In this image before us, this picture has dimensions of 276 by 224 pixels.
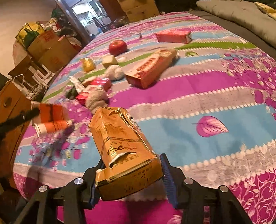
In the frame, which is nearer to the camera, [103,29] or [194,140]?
[194,140]

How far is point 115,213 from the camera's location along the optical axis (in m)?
0.113

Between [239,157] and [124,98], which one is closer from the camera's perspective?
[239,157]

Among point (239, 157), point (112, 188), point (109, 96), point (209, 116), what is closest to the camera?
point (112, 188)

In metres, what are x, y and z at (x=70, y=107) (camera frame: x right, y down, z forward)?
(-0.193, -0.016, 0.325)

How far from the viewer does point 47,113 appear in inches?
8.20

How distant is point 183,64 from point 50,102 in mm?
516

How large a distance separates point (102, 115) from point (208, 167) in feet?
0.442

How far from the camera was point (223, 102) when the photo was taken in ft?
0.578

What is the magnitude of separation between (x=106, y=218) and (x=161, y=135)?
136 mm

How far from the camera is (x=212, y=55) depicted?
27.5cm

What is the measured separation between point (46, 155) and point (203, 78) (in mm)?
396

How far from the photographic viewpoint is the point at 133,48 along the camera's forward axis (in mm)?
470

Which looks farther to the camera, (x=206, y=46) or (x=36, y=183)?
(x=206, y=46)

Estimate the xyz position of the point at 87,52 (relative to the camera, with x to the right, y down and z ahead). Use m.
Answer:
(-0.341, -0.426, 0.752)

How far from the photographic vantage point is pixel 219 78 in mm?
214

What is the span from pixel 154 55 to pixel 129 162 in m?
0.281

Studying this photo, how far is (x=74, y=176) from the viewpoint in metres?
0.167

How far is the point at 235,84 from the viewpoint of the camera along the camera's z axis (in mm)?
192

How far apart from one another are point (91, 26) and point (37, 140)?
4.980 m

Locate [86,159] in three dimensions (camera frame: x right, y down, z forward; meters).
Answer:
(-0.084, 0.076, 0.181)

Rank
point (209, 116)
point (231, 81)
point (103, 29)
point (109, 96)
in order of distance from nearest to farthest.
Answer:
point (209, 116), point (231, 81), point (109, 96), point (103, 29)

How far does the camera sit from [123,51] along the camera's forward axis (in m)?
0.472
